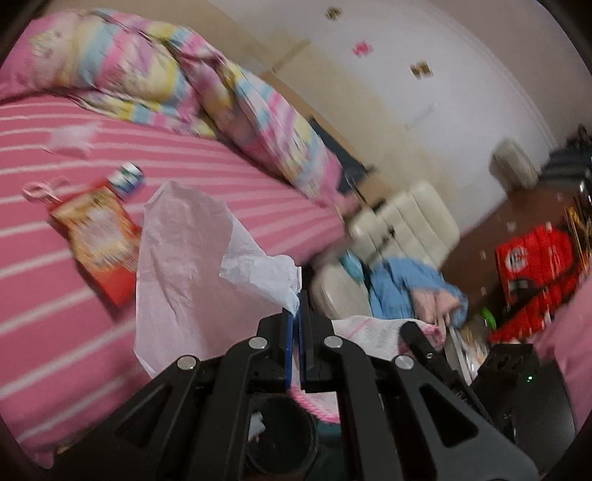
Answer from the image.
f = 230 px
Nearer to camera: the surface at <126, 325>, or the surface at <427, 77>?
the surface at <126, 325>
Who's closer to the camera, the surface at <360, 150> or the surface at <281, 285>?
the surface at <281, 285>
the surface at <228, 199> or the surface at <261, 259> nearer to camera
the surface at <261, 259>
The surface at <421, 187> is how far from the camera? Answer in centimetres. Roughly is fine.
about 112 centimeters
how far between the surface at <126, 325> and the surface at <421, 187>
Answer in centimetres. Roughly is fine.
about 136 centimeters
how far between the surface at <360, 150> and the surface at <427, 77>
Answer in centimetres. Roughly is fine.
about 90 centimeters
